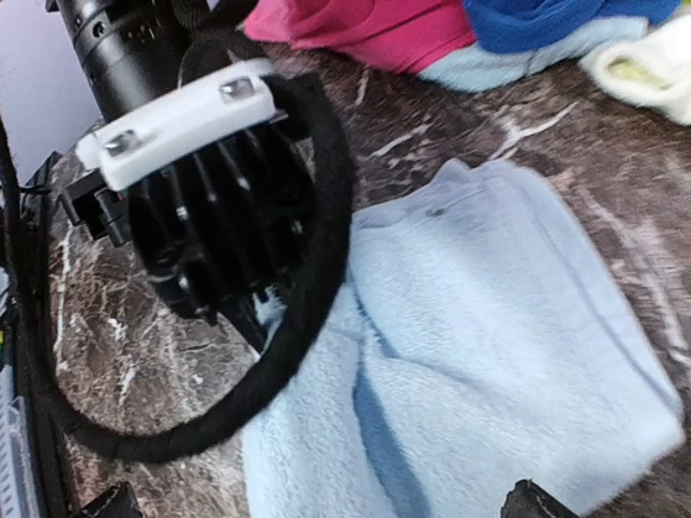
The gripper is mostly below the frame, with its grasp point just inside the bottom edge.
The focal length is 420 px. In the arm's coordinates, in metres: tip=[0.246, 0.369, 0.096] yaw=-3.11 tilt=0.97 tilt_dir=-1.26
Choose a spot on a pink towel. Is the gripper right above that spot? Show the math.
Pink towel: at (399, 36)
Spot straight below the gripper: (370, 508)
Offset right in the image ~ 0.037 m
Offset up in the image ~ 0.258 m
Image right, in the arm's axes = (cos(yaw), sin(yaw)) = (cos(-3.11), sin(-3.11)) = (-1.000, -0.032)
Image up, in the arm's axes = (-sin(yaw), cos(yaw)) = (0.032, -1.000)
Move = offset right * image right + offset up * image up = 0.037 * (-1.000, -0.032) + 0.258 * (0.032, -1.000) = (-0.029, -0.259) m
Target = tip + move = (0.246, 0.369) + (-0.029, -0.259) = (0.217, 0.110) m
Distance to move = sqrt((-0.029)**2 + (-0.259)**2) = 0.261 m
Lined up (within 0.02 m)? 0.261 >= 0.02, so no
